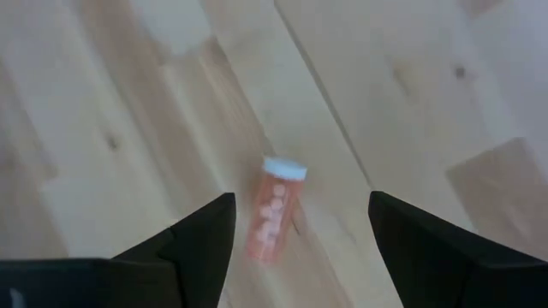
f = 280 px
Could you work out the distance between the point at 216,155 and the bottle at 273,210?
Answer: ~5.4 centimetres
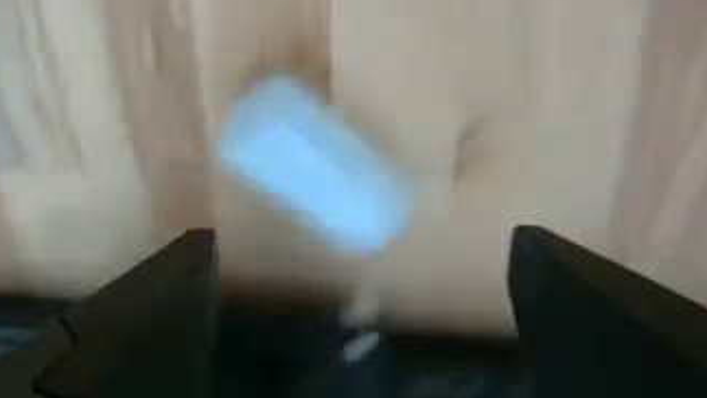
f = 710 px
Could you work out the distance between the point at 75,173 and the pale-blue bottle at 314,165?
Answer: ~10.4 centimetres
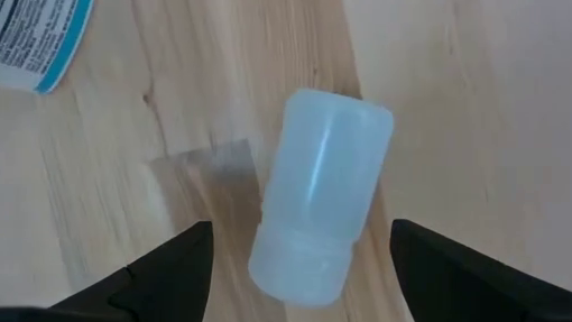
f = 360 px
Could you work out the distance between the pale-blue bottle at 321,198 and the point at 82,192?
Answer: ~10.0 centimetres
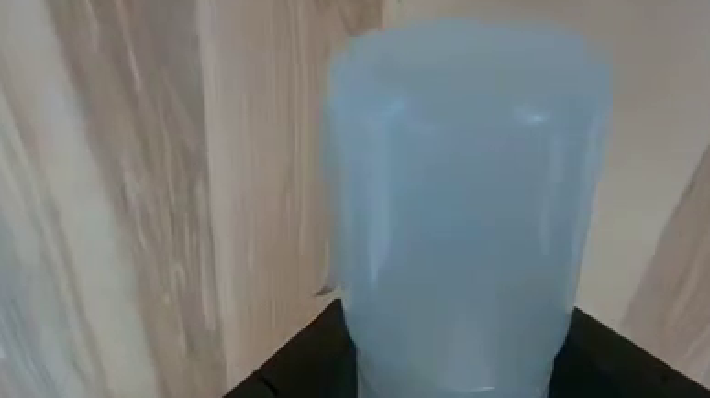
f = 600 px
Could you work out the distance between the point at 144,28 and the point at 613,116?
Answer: ~11.9 centimetres
